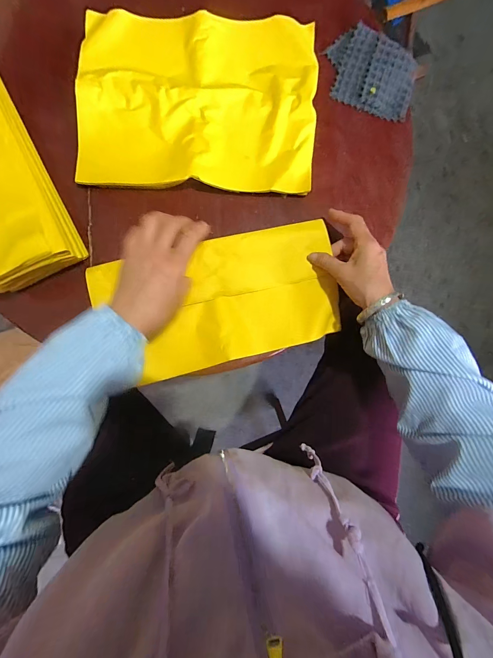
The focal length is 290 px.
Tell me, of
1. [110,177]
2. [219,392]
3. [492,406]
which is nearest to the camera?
[492,406]

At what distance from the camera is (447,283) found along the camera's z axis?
985 millimetres

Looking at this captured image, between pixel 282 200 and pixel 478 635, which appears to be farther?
pixel 282 200

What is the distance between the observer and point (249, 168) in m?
0.44

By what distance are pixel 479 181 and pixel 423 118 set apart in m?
0.31

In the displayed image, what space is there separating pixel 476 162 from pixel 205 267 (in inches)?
43.75

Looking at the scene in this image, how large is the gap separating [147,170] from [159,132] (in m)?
0.06

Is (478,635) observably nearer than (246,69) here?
Yes

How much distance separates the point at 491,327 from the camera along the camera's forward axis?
106.3 centimetres

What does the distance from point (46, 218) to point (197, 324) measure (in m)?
0.23

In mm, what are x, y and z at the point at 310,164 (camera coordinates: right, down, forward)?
(97, -249, 443)

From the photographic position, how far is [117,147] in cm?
43.7

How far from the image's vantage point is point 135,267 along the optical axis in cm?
33.2

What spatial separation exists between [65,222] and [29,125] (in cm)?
18.6

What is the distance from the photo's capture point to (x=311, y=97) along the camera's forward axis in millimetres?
436

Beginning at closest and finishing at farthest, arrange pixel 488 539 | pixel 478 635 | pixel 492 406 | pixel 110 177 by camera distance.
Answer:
pixel 478 635 → pixel 488 539 → pixel 492 406 → pixel 110 177

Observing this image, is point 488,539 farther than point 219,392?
No

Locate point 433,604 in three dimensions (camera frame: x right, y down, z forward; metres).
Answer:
(0.116, 0.170, 0.181)

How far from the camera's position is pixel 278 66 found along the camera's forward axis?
447 mm

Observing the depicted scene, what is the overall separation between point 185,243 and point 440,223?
3.271ft

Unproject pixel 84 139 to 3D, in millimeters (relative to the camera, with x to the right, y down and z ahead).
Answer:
(-239, -280, 433)

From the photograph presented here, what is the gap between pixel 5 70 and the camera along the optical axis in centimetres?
46.0

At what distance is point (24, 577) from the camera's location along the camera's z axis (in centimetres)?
22.5
